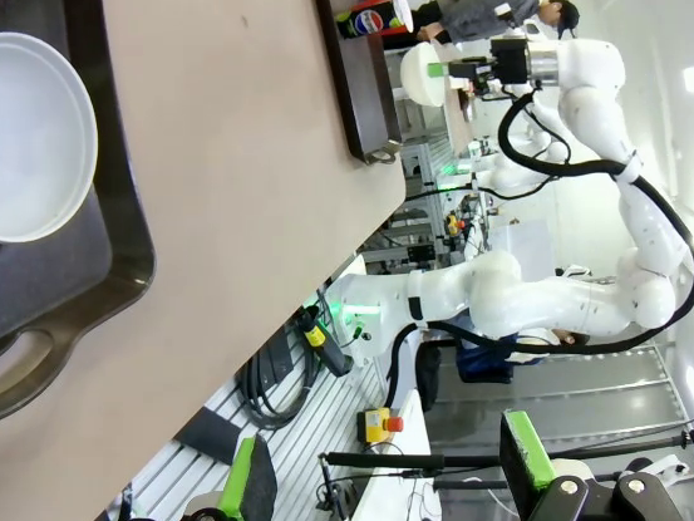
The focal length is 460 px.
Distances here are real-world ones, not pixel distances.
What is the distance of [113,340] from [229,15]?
0.409 meters

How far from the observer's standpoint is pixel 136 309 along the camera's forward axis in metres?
0.349

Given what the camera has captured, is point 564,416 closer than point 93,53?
No

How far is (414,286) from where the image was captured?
1037 mm

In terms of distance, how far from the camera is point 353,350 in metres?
1.076

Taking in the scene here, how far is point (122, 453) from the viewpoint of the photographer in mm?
304

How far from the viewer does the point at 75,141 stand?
0.252m

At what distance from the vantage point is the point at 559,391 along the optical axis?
134.75 inches

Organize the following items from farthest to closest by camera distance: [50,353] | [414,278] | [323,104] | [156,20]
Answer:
[414,278] → [323,104] → [156,20] → [50,353]

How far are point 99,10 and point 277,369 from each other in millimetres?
645

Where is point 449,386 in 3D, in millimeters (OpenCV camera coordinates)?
(882, 1077, 3742)

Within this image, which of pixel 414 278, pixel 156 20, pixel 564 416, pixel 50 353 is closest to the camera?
pixel 50 353

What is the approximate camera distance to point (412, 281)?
1.047 m

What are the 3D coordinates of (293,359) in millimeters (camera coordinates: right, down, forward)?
(-106, 193, 871)

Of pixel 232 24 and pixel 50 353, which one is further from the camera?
pixel 232 24

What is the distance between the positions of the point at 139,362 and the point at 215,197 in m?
0.195

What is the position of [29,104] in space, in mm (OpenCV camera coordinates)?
(-202, -99, 228)

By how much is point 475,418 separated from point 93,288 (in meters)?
3.607

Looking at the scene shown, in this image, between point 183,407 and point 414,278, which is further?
point 414,278

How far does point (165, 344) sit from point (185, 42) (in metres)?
0.309

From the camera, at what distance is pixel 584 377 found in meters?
3.459

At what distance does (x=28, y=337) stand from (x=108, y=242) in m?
0.097

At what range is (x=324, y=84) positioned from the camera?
78.9 cm
